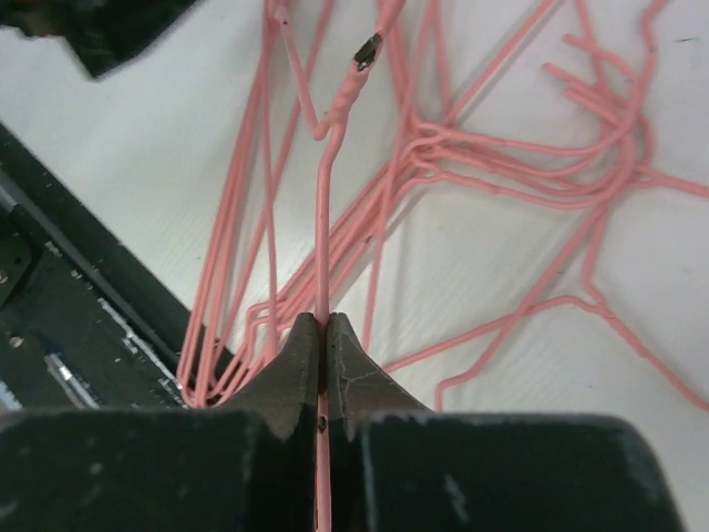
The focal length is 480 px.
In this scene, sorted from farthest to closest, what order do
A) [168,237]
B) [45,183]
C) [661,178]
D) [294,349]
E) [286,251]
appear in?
[45,183]
[168,237]
[286,251]
[661,178]
[294,349]

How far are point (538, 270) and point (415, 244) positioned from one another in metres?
0.071

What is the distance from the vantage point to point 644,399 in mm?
260

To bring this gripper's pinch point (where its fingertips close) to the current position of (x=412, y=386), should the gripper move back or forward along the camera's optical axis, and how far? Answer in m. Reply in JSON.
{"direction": "forward", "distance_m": 0.143}

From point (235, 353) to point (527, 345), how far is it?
18.5 cm

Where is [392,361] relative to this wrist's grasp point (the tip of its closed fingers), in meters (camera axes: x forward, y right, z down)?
(0.146, 0.033, 0.041)

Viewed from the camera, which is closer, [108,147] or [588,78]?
[588,78]

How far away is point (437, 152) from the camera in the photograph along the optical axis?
0.289 metres

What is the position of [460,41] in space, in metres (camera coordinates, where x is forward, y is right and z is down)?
(0.290, 0.063, -0.134)

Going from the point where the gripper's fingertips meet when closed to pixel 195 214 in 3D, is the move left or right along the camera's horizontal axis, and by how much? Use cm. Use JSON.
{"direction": "left", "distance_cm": 10.3}

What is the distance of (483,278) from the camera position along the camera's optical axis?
0.927ft

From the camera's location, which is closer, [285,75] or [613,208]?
[613,208]

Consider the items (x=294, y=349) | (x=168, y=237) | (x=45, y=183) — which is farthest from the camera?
(x=45, y=183)

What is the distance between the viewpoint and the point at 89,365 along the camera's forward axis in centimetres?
34.9

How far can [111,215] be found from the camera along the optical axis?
353 mm

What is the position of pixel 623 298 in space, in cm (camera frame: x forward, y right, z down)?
(26.4, 14.4, 1.8)

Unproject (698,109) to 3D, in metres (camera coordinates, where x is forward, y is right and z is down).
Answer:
(0.258, 0.179, -0.082)

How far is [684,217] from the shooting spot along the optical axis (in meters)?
0.258

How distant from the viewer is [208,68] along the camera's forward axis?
0.334 meters

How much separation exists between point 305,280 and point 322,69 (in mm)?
138

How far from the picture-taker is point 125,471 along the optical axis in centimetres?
3.1

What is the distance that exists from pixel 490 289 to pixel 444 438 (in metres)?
0.258

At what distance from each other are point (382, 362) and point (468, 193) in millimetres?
114

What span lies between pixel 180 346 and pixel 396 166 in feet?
0.639

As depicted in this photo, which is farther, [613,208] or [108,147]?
[108,147]

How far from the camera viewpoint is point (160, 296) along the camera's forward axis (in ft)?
1.119

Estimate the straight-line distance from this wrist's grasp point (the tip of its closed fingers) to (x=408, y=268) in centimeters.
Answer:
15.2
